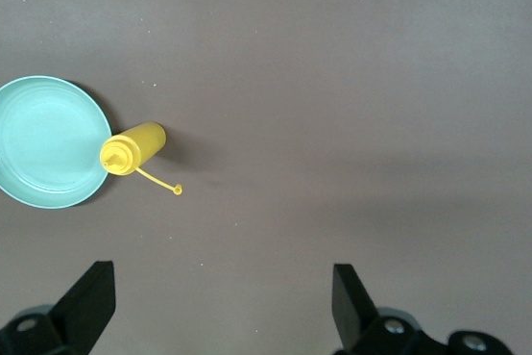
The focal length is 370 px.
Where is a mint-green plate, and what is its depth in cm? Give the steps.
Pixel: (43, 130)
Edge pixels: (35, 206), (50, 77)
Apparent size = sqrt((50 - 35)^2 + (206 - 77)^2) = 130 px
Physical size ≈ 19.6 cm
Depth = focal length * physical size / apparent size = 370 * 19.6 / 130 = 55.8 cm
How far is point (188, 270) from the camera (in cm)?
60.2
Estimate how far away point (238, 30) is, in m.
0.539
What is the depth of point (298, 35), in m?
0.540
